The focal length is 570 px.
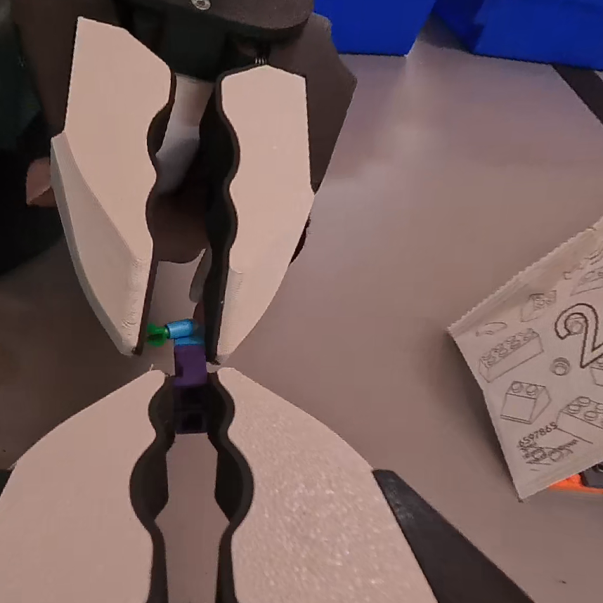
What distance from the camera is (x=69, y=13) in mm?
161

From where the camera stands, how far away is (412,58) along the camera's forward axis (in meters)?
0.586

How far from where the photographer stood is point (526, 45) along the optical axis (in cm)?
64.0

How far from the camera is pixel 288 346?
0.270 meters

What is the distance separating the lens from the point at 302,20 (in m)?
0.192

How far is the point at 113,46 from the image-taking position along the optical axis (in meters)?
0.161

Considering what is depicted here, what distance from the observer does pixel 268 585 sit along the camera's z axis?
7.0 centimetres

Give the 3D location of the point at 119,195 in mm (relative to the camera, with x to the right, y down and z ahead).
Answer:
(-45, -24, 138)

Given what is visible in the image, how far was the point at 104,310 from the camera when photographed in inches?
5.11

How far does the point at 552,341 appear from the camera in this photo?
0.842ft
